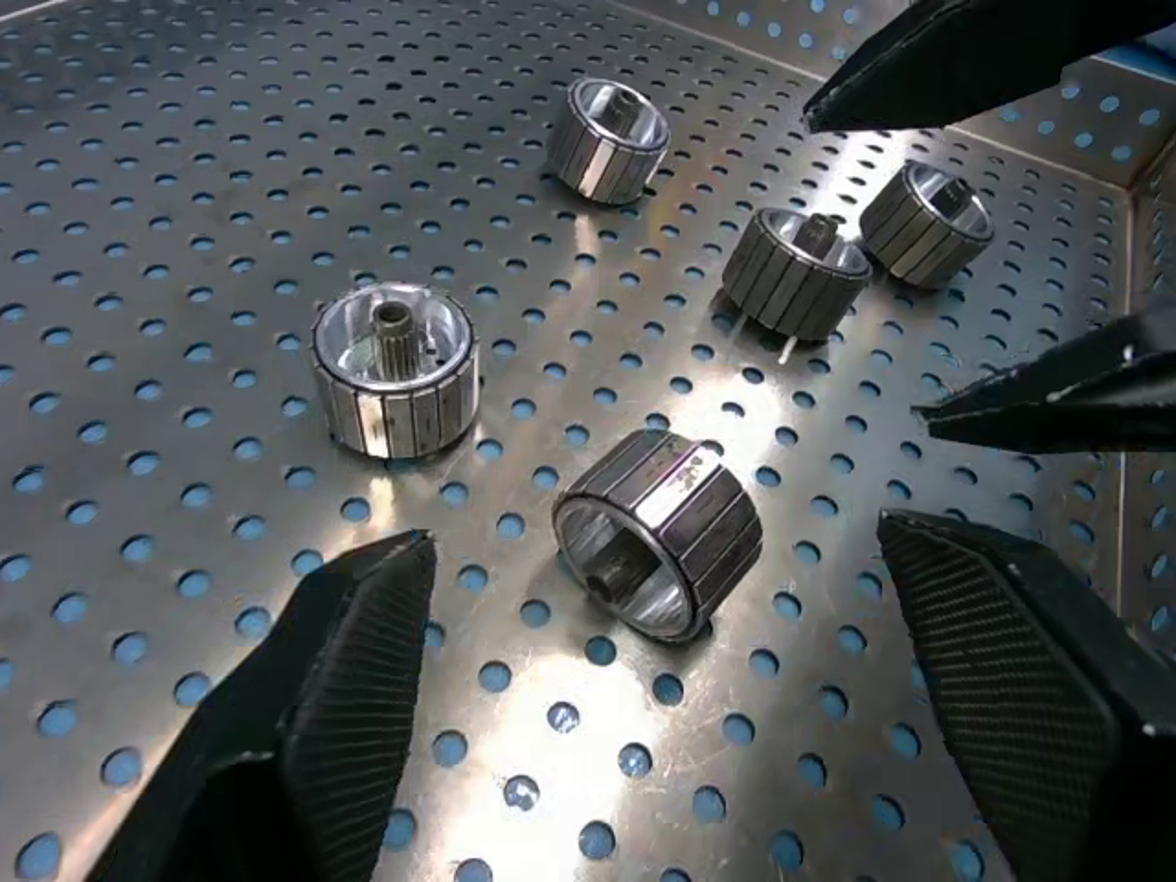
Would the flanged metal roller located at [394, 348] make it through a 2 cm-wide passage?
no
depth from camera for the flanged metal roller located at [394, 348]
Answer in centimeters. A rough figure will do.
The camera is 15 cm from the flanged metal roller located at [394, 348].
